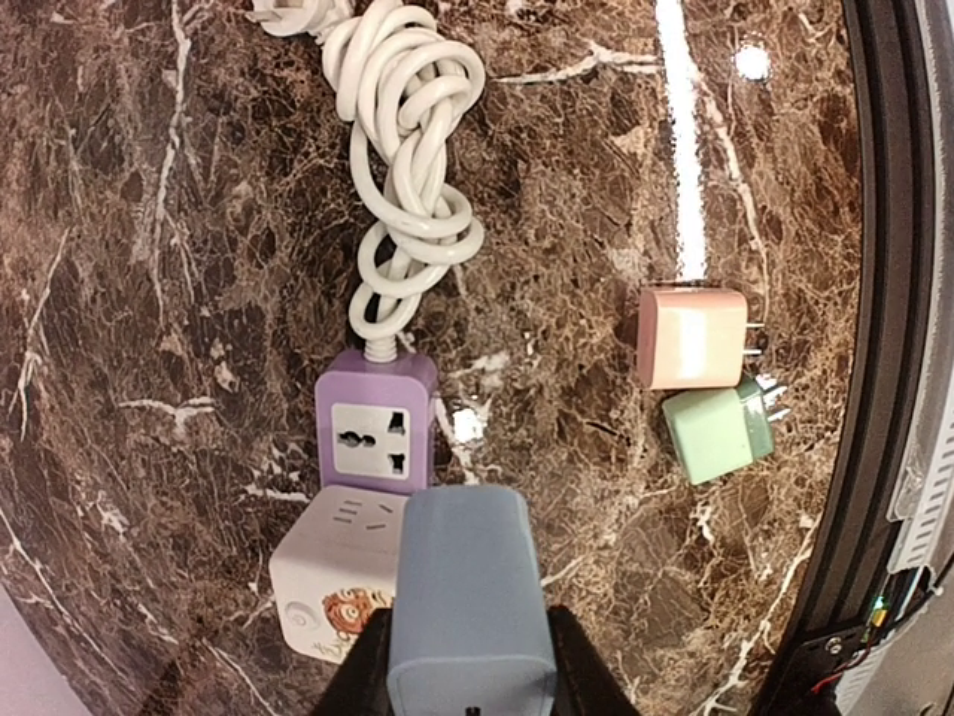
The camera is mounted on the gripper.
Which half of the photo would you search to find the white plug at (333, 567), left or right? left
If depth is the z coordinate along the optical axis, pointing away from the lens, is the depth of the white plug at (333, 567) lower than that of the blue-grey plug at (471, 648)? no
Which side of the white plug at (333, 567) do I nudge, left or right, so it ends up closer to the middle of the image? left
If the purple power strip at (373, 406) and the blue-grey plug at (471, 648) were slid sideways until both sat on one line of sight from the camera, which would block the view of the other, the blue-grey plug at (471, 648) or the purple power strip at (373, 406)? the blue-grey plug
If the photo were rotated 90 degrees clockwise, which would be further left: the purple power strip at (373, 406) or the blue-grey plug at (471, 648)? the blue-grey plug
